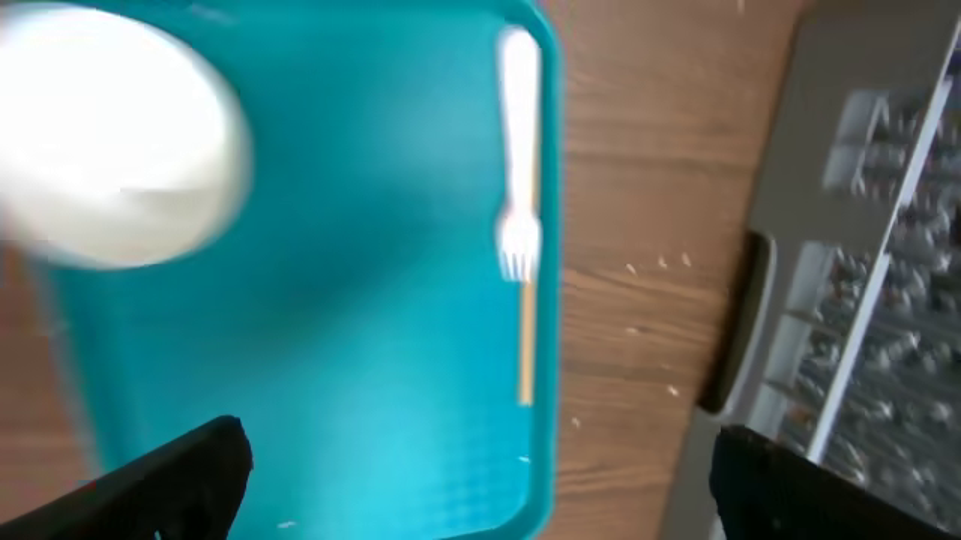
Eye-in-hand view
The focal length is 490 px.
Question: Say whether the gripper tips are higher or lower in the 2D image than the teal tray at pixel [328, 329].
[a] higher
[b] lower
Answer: b

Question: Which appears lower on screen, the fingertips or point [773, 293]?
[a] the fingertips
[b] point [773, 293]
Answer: a

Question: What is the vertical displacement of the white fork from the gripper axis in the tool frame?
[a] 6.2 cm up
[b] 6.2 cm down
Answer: a

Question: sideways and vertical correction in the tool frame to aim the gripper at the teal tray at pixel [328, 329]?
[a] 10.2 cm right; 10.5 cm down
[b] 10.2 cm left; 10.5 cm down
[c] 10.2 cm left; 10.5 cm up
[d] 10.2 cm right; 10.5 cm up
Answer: b

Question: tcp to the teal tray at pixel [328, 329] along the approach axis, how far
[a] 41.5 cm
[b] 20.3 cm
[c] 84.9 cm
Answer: b

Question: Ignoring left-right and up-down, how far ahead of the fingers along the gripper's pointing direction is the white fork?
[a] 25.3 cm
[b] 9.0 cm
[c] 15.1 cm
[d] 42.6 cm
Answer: a

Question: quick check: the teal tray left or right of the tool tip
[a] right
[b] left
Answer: b

